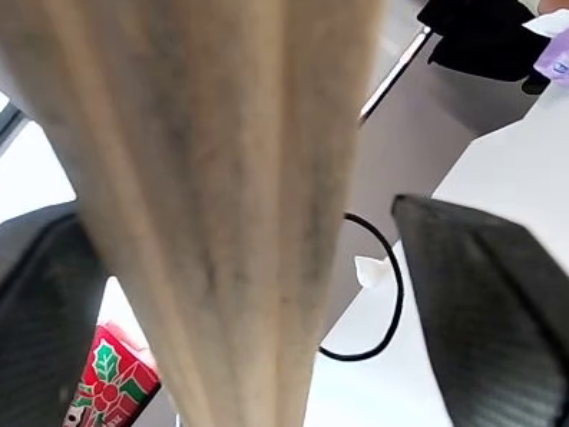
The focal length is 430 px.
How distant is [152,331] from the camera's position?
9.0 centimetres

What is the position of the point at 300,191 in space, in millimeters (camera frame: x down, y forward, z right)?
(-4, 69, 2)

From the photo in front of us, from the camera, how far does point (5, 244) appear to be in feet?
0.204

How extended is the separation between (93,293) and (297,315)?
4.1cm

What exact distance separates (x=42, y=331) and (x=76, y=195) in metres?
0.020

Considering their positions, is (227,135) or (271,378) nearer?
(227,135)

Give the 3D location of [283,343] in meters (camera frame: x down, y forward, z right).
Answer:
(0.029, 0.098, -0.001)

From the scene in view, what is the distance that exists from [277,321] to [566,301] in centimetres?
5.0

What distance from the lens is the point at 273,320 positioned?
0.091 m

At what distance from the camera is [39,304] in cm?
6.1

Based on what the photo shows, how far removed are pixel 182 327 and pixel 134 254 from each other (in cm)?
2.2

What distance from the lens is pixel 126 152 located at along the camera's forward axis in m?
0.058

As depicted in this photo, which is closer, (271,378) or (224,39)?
(224,39)

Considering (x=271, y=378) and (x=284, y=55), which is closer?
(x=284, y=55)

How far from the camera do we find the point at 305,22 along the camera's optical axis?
52mm

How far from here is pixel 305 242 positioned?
7.8cm

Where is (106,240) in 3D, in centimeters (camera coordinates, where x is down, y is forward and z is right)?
(0.5, 7.2, -3.0)

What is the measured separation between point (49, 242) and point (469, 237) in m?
0.066

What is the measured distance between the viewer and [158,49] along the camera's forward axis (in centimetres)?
5.1

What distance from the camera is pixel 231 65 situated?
54mm
